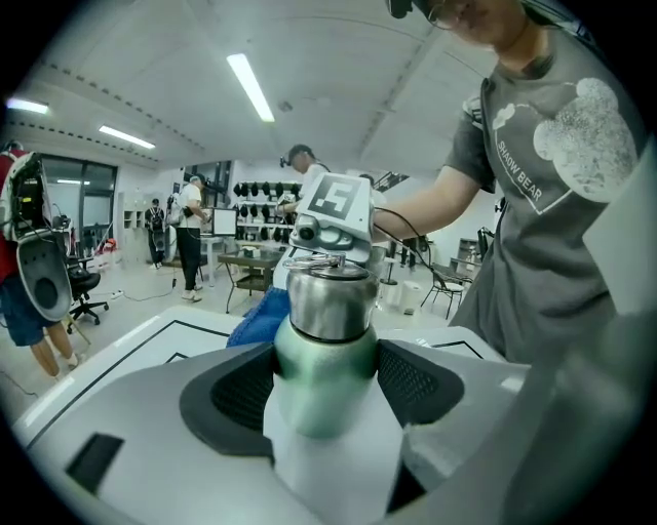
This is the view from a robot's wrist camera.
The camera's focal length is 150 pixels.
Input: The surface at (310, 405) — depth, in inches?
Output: 2.9
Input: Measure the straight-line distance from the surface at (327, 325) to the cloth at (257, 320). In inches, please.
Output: 3.5
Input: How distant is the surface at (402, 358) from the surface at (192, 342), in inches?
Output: 10.0
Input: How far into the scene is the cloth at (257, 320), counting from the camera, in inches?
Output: 5.0
